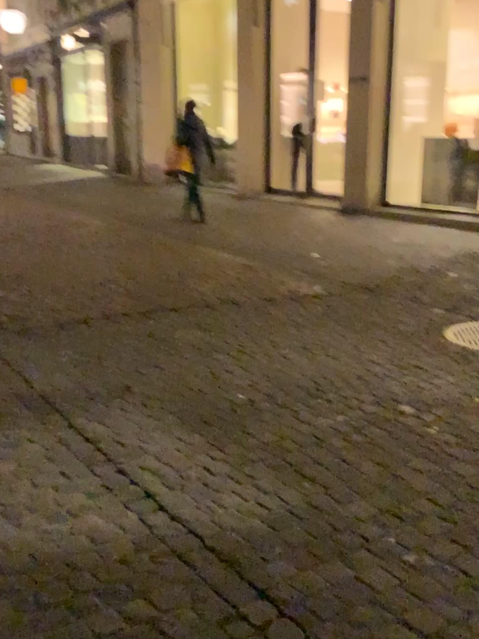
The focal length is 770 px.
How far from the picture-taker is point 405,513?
256 centimetres

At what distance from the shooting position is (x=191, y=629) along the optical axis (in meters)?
1.99

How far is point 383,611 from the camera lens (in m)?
2.06

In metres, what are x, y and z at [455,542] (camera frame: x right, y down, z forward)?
(0.66, 0.68, 2.38)

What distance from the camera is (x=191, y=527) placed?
8.20ft

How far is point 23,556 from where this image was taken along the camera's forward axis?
90.4 inches

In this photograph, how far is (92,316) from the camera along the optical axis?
495 centimetres

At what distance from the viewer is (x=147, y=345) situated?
4.40 meters

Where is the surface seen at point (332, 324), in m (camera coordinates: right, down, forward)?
(0.59, 0.03, 4.90)

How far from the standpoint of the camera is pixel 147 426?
3.30 metres

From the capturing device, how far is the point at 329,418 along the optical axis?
3.36 meters

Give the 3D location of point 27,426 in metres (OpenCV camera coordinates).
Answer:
(-0.91, 0.46, 3.30)

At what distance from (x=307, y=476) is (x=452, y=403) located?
3.34ft
